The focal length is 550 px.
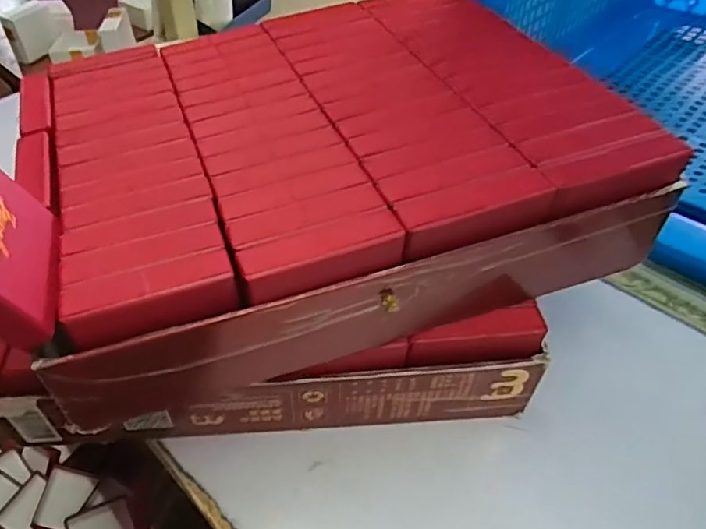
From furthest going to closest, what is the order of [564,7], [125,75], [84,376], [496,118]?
1. [564,7]
2. [125,75]
3. [496,118]
4. [84,376]

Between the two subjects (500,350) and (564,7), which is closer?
(500,350)

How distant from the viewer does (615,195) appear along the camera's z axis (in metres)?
0.35

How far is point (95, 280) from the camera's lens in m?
0.27

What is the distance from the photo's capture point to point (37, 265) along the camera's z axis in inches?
10.69

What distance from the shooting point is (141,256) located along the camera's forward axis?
0.945 ft

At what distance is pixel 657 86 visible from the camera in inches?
29.73

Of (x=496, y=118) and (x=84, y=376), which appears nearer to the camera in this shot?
(x=84, y=376)

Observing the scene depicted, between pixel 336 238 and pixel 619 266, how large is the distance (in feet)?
0.72

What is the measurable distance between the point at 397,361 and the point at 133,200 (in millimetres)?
200

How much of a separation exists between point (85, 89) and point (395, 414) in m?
0.35

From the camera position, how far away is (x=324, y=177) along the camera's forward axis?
335mm

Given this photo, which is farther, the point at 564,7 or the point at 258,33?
the point at 564,7

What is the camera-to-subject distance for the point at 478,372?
15.56 inches

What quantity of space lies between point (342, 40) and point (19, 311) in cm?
33.1

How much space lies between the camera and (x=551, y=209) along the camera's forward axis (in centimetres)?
33.9

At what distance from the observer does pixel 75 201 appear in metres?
0.32

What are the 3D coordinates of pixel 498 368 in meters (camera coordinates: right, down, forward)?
(0.096, 0.071, 0.394)

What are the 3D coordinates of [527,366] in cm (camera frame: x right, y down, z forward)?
(11.4, 6.9, 39.4)

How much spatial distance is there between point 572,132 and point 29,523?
85.6cm

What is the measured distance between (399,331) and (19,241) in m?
0.23

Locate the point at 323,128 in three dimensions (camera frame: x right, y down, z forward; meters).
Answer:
(-0.021, -0.089, 0.371)

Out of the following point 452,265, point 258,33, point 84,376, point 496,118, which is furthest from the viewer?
point 258,33
